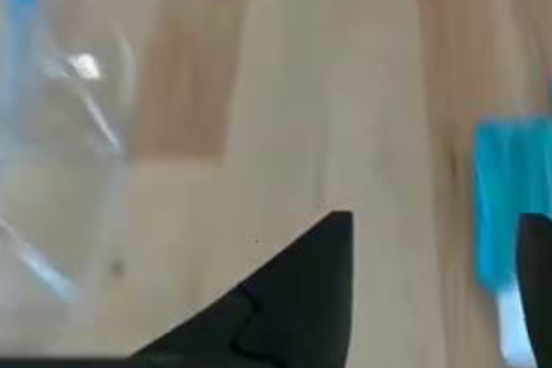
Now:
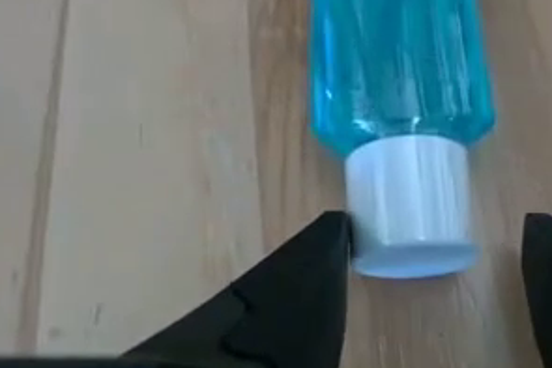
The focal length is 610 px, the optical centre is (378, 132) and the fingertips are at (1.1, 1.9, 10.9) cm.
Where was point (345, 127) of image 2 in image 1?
[498, 273]
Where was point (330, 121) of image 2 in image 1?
[489, 268]
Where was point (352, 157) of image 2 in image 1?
[500, 295]
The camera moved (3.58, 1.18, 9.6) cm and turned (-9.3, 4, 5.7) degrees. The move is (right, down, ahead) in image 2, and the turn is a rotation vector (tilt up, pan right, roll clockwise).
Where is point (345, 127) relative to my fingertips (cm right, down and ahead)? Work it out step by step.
Same point in image 1: (498, 273)
Lens distortion: small
With the camera's turn undone = (498, 273) rotated by (9.3, -4, -5.7) degrees = (460, 161)
Parallax in x = 460 - 345 = 115 px
Pixels from centre = 460 - 378 = 82 px
Depth = (focal length * move right - pixels from centre * move ahead) / parallax = (610 * 3.58 - 82 * 9.6) / 115 = (2183.8 - 787.2) / 115 = 1396.6 / 115 = 12.1 cm
Right of the camera = (x - centre x) * depth / focal length = (345 - 378) * 12.1 / 610 = -0.7 cm
Down from the camera = (y - centre y) * depth / focal length = (127 - 132) * 12.1 / 610 = -0.1 cm
From the fingertips = (right, down, depth) - fingertips = (-0.7, -0.1, 12.1) - (1.1, 1.9, 10.9) = (-1.8, -2.0, 1.2) cm
Would the fingertips close on that exact spot? no
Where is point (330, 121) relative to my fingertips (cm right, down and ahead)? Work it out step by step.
Same point in image 1: (489, 268)
Lens distortion: small
With the camera's turn undone = (489, 268) rotated by (9.3, -4, -5.7) degrees = (451, 157)
Parallax in x = 451 - 330 = 121 px
Pixels from centre = 451 - 378 = 73 px
Depth = (focal length * move right - pixels from centre * move ahead) / parallax = (610 * 3.58 - 73 * 9.6) / 121 = (2183.8 - 700.8) / 121 = 1483 / 121 = 12.3 cm
Right of the camera = (x - centre x) * depth / focal length = (330 - 378) * 12.3 / 610 = -1.0 cm
Down from the camera = (y - centre y) * depth / focal length = (121 - 132) * 12.3 / 610 = -0.2 cm
From the fingertips = (right, down, depth) - fingertips = (-1.0, -0.2, 12.3) - (1.1, 1.9, 10.9) = (-2.1, -2.1, 1.4) cm
Would the fingertips close on that exact spot? no
